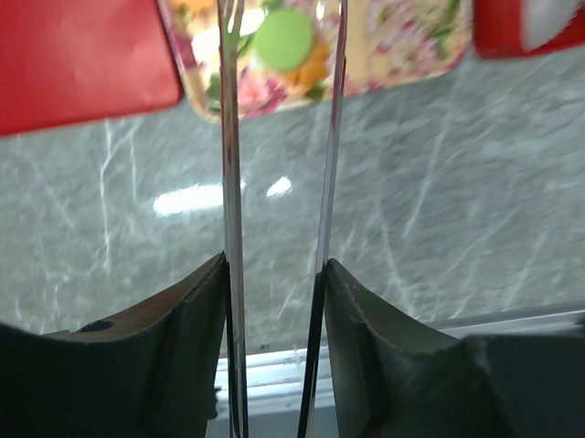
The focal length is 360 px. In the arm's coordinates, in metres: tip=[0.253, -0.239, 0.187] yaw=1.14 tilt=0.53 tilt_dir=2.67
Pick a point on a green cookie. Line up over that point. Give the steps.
Green cookie: at (283, 38)
Going straight down, the gripper lands at: (282, 171)
Offset right in the picture ≈ 0.002 m
Offset up in the picture ≈ 0.102 m
Picture right, in the arm's axes = (cos(yaw), sin(yaw)) = (cos(1.14), sin(1.14)) = (0.418, 0.909)
Picture up, in the arm's axes = (-sin(yaw), cos(yaw)) = (-0.909, 0.418)
Move = offset right × picture right + offset up × picture up = 0.002 × (0.418, 0.909) + 0.102 × (-0.909, 0.418) = (-0.092, 0.044) m
Target = tip + move = (0.253, -0.239) + (-0.092, 0.044) = (0.161, -0.195) m
Distance to move = √((-0.092)² + 0.044²) = 0.102 m
Lined up already (within 0.02 m)? 0.102 ≥ 0.02, so no
